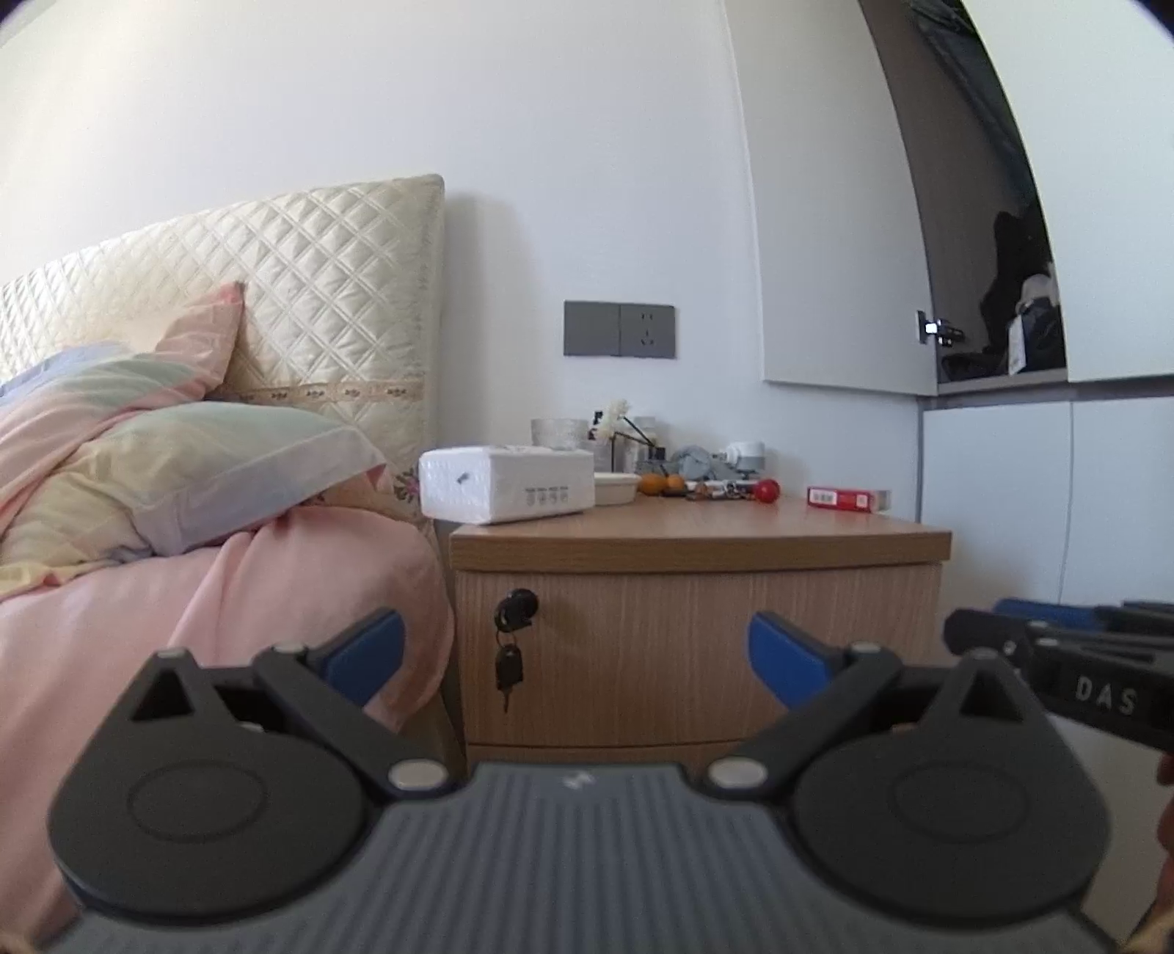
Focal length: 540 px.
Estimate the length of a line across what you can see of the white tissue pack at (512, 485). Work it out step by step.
Physical span ~ 15.7 cm
Opposite edges: (420, 485), (594, 485)
Apparent span = 594 - 420 = 174 px
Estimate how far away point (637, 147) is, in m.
0.781
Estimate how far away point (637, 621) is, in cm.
37.8
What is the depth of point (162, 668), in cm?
7.0
